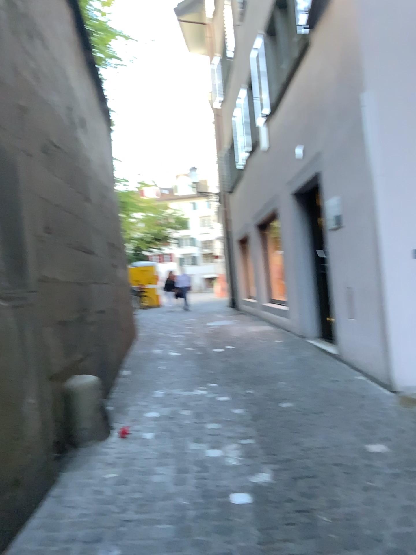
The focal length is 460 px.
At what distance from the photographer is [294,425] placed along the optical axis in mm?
3326

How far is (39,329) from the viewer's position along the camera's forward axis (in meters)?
2.49

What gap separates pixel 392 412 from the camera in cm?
350

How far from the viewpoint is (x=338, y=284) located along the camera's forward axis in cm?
409

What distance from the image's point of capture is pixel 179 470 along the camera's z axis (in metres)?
2.76

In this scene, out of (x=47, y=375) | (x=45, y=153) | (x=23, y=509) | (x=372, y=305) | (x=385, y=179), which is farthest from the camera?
(x=372, y=305)

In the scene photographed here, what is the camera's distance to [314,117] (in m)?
4.44

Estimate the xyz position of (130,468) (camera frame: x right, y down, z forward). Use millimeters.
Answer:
(-469, 1197, 2814)

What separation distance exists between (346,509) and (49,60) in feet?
11.7

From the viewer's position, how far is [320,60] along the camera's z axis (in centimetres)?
412

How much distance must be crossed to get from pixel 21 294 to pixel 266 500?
1609mm

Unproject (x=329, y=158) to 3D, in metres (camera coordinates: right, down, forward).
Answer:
(1.11, -1.03, 4.20)

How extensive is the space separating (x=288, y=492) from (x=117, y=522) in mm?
874

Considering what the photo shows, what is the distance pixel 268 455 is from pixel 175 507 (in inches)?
29.9

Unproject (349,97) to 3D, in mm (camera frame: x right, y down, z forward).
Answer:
(1240, -1519, 4043)

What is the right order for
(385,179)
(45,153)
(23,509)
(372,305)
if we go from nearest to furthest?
(23,509) < (45,153) < (385,179) < (372,305)

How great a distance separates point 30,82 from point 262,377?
131 inches

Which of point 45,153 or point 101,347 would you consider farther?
point 101,347

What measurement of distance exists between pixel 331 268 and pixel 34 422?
282cm

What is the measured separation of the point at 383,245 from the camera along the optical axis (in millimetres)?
3998

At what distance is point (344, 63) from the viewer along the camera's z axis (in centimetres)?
398

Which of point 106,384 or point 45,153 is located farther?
point 106,384
